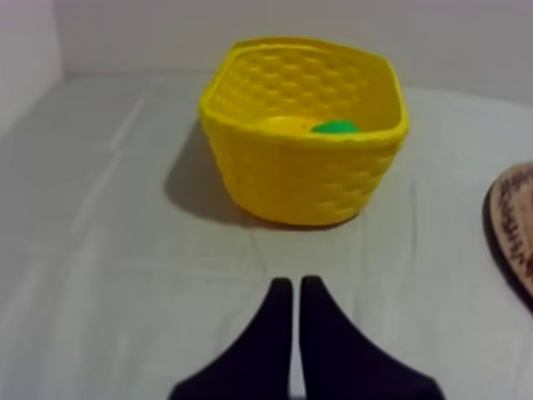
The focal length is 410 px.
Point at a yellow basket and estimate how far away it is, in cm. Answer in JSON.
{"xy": [293, 83], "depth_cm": 53.5}
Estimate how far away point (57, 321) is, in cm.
30.2
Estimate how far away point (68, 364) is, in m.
0.273
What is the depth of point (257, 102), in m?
0.537
